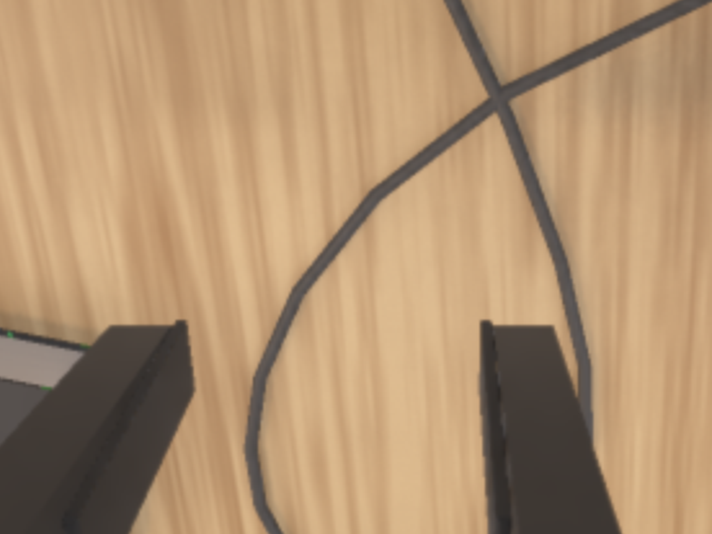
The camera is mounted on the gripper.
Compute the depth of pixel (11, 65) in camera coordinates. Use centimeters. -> Roughly 17.8 centimetres.
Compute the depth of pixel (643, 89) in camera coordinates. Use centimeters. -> Roughly 16.0 centimetres.
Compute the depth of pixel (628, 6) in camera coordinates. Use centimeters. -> Roughly 15.4 centimetres.
